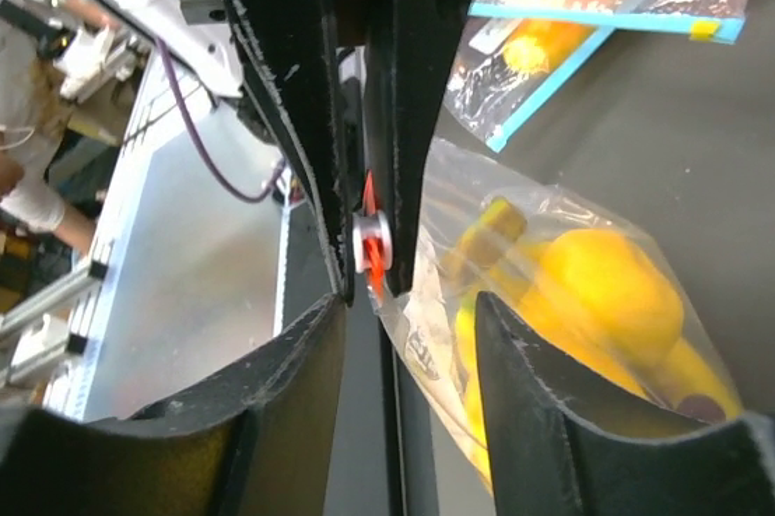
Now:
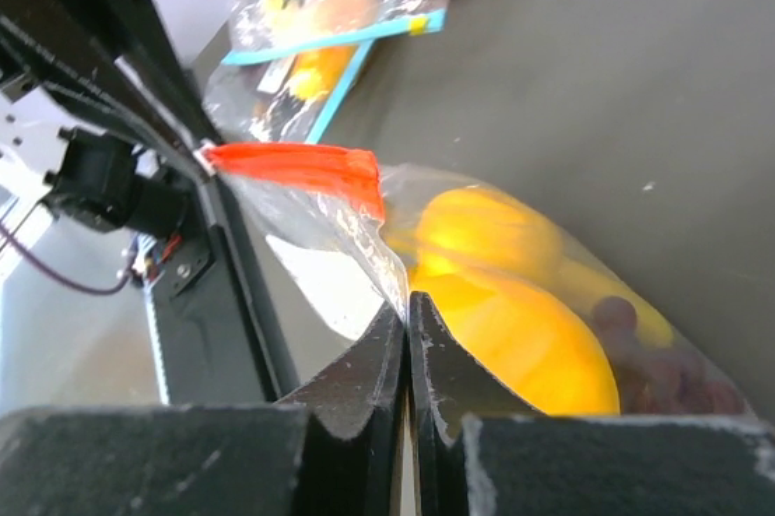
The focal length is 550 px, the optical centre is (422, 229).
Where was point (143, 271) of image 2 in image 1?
[286, 190]
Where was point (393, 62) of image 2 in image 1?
[628, 55]
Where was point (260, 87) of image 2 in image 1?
[473, 42]
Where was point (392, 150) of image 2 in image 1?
[603, 158]
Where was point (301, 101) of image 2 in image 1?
[514, 72]
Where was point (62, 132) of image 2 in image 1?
hidden
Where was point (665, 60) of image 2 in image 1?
out of view
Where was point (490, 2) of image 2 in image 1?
out of view
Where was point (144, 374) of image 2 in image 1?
[264, 292]
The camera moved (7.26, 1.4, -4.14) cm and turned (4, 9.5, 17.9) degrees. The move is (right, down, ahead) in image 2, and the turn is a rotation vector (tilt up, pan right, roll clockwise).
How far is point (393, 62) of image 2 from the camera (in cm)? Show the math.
In image 1: (628, 55)
Lens distortion: small
Corrected for the turn = (628, 55) rotated by (-4, -9.5, -17.9) degrees = (474, 64)
Disparity in x = 474 - 393 = 81 px
Pixels from centre = 474 - 422 = 52 px
Depth = (focal length * move right - pixels from centre * move ahead) / disparity = (550 * 7.26 - 52 * (-4.14)) / 81 = (3993 - (-215.28)) / 81 = 4208.28 / 81 = 52.0 cm
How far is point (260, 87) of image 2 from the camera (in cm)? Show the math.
In image 1: (473, 42)
Lens distortion: small
Corrected for the turn = (473, 42) rotated by (-4, -9.5, -17.9) degrees = (330, 90)
Disparity in x = 330 - 260 = 70 px
Pixels from centre = 330 - 422 = -92 px
Depth = (focal length * move right - pixels from centre * move ahead) / disparity = (550 * 7.26 - (-92) * (-4.14)) / 70 = (3993 - 380.88) / 70 = 3612.12 / 70 = 51.6 cm
